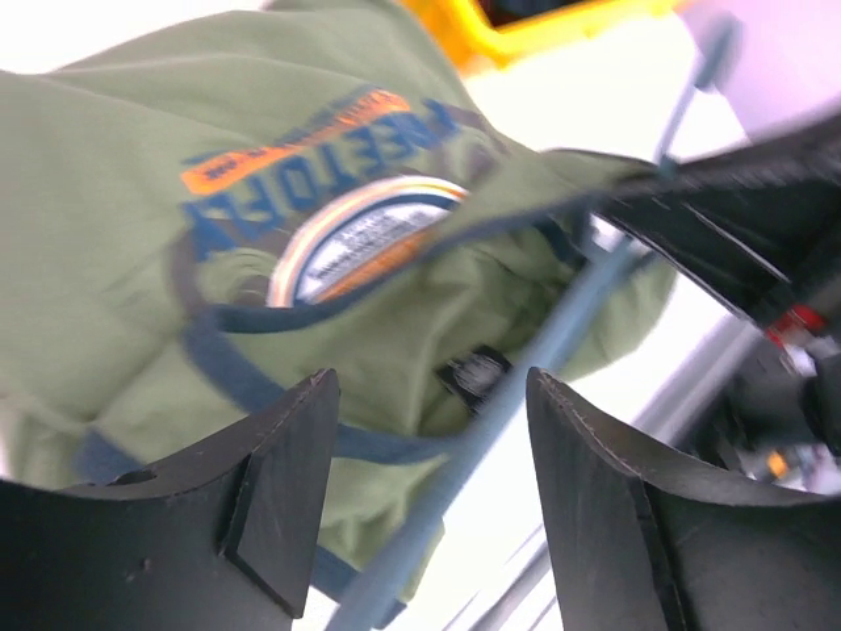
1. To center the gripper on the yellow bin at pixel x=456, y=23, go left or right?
Right
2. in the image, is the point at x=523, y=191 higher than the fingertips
Yes
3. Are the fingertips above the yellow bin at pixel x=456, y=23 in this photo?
No
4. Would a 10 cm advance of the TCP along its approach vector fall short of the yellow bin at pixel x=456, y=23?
Yes
